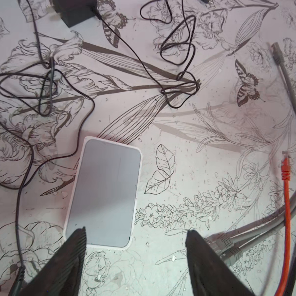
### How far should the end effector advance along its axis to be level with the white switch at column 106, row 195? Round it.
Roughly 3 inches.

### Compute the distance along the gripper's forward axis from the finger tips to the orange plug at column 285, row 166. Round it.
Roughly 6 inches.

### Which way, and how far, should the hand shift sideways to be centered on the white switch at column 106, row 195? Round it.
Left: 1 inch.

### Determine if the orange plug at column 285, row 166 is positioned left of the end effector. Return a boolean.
False

